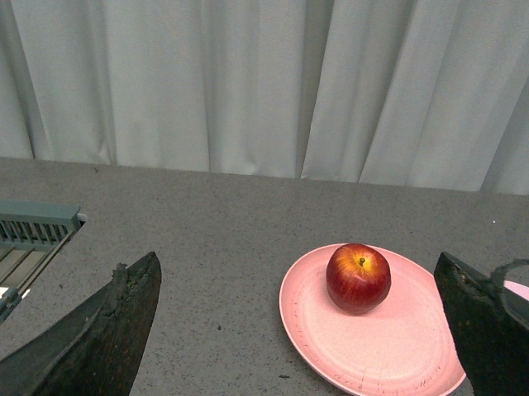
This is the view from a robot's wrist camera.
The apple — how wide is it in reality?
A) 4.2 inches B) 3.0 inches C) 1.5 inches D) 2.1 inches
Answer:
B
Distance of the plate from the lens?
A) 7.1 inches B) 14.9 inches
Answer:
B
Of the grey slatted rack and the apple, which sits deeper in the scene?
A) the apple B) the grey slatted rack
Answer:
B
